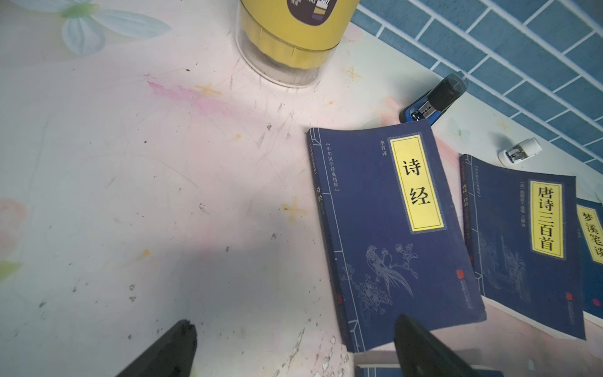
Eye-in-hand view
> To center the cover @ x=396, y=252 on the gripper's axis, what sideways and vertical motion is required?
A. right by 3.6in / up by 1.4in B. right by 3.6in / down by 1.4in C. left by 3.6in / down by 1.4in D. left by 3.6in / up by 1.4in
B.
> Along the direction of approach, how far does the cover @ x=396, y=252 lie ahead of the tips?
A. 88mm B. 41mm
A.
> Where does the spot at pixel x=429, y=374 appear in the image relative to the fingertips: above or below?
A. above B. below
B.
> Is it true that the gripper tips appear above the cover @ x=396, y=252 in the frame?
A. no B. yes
A.
